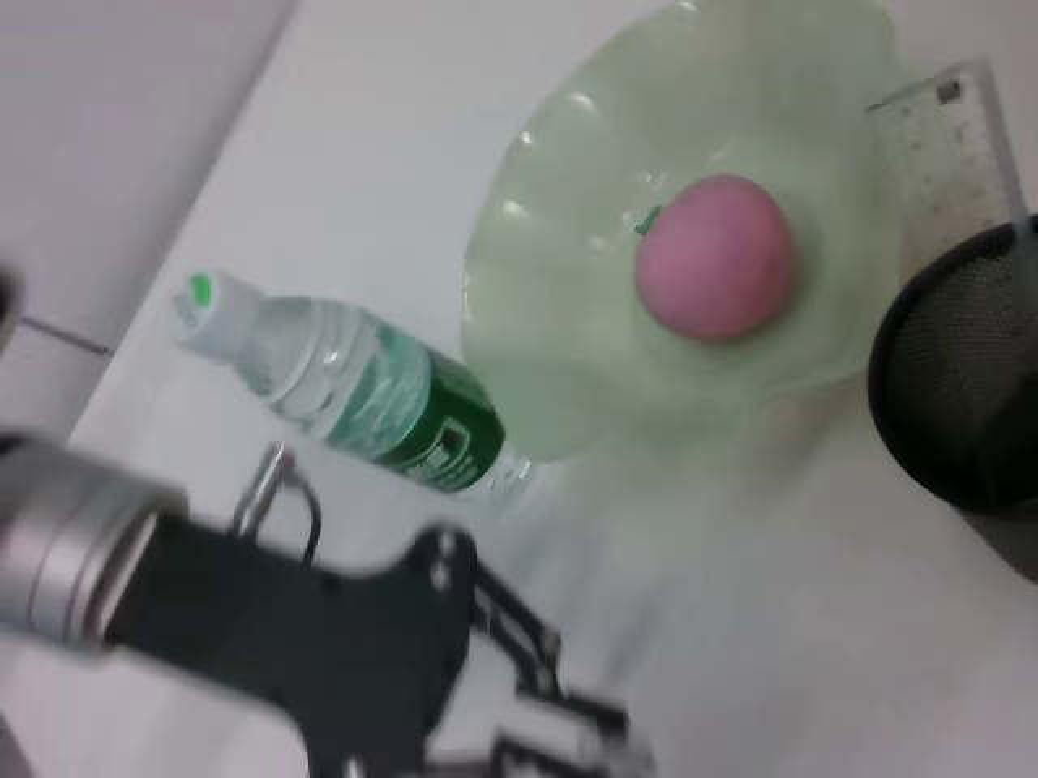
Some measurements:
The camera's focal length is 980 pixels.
> Looking at the picture, what's the actual width of the green-labelled bottle at [375, 397]?
That'd be about 5.5 cm.
